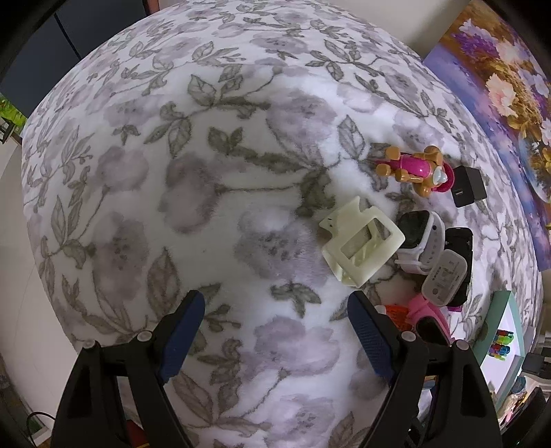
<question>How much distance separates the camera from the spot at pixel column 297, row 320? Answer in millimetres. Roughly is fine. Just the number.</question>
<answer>139</answer>
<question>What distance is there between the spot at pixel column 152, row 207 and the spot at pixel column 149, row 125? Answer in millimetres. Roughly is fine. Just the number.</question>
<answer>84</answer>
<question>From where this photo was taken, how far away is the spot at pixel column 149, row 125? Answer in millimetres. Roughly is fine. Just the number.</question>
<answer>151</answer>
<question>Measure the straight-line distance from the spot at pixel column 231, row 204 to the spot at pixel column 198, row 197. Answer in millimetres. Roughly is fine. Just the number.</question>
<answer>25</answer>
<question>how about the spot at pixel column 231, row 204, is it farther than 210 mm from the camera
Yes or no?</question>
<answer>no</answer>
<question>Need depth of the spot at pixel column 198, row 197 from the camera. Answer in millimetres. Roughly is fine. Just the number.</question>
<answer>145</answer>
